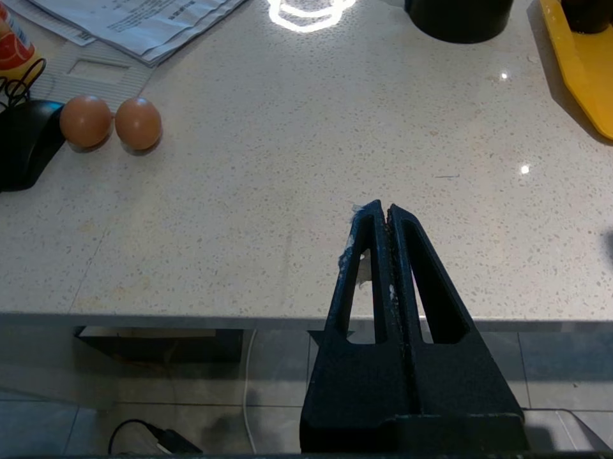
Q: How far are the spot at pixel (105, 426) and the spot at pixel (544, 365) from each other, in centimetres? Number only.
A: 119.3
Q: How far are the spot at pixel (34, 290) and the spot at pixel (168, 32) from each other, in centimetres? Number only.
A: 35.7
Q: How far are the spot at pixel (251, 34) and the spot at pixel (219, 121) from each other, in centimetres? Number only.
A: 15.6
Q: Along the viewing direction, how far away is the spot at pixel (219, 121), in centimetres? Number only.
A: 48.1
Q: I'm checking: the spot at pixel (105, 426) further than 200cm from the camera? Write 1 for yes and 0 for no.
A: 0
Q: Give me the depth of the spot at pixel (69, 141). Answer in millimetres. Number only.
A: 485
